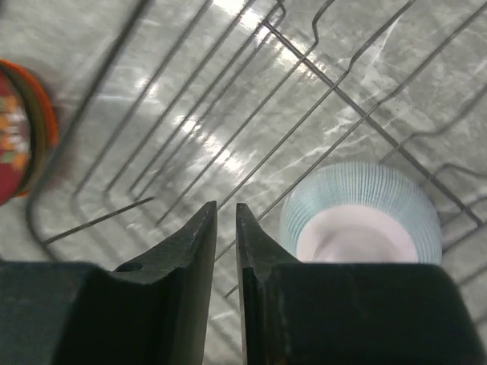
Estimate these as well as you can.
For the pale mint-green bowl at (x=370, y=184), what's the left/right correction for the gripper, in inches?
3.5 right
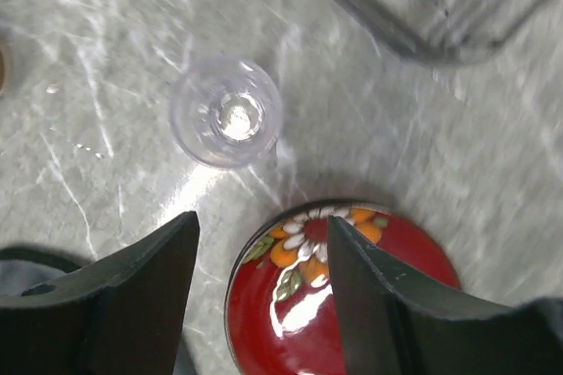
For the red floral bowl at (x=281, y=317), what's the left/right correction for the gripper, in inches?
0.4 right
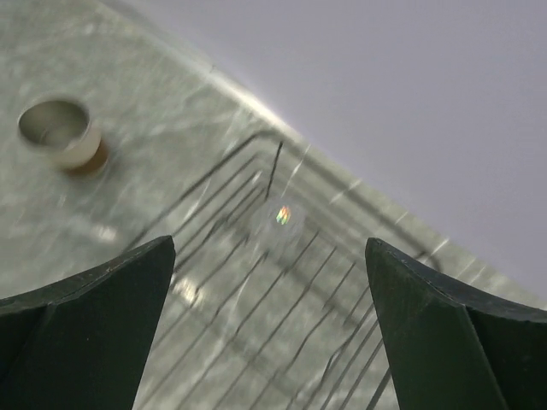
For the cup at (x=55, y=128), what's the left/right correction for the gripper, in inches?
11.0 left
